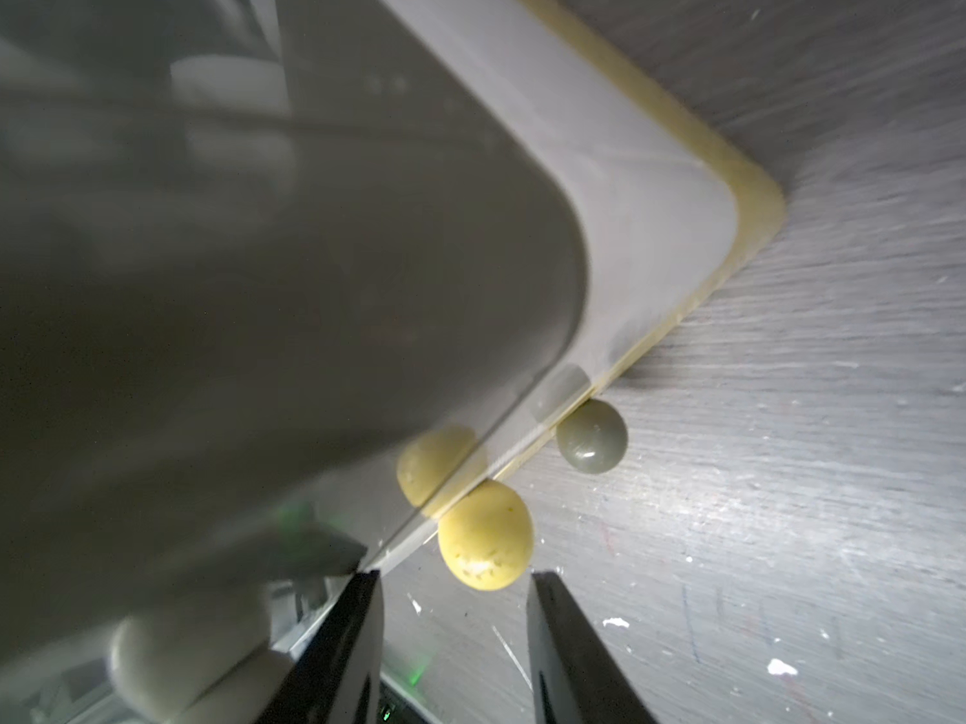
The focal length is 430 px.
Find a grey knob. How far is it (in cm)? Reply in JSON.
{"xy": [591, 436], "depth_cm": 17.1}
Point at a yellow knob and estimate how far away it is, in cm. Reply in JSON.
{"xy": [484, 533], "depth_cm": 12.2}
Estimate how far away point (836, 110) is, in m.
0.134
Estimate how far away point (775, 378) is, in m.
0.162
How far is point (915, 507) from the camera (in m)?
0.144
